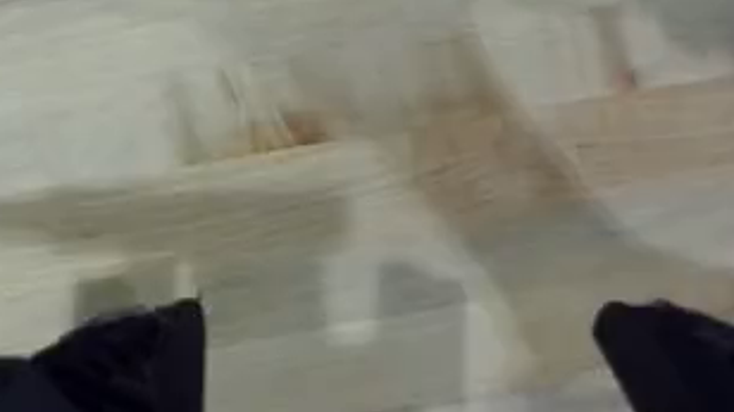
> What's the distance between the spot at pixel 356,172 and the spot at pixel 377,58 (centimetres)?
5.9
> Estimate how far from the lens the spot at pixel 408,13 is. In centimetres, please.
45.6
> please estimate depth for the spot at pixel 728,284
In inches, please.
19.2
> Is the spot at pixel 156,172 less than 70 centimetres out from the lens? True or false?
true
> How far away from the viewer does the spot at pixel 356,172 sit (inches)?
17.5
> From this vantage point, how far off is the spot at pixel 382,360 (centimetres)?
44.1
